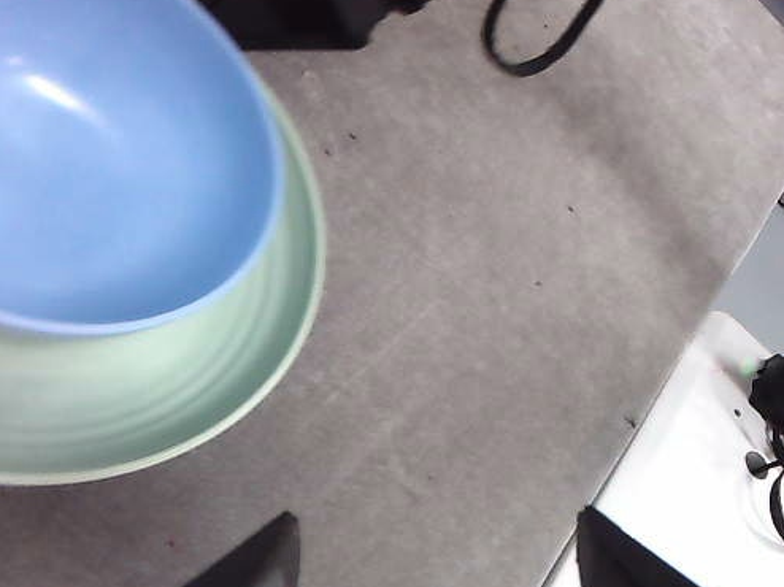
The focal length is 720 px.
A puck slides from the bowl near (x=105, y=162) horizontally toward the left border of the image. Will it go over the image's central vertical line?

no

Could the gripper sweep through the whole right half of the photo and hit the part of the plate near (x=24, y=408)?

no

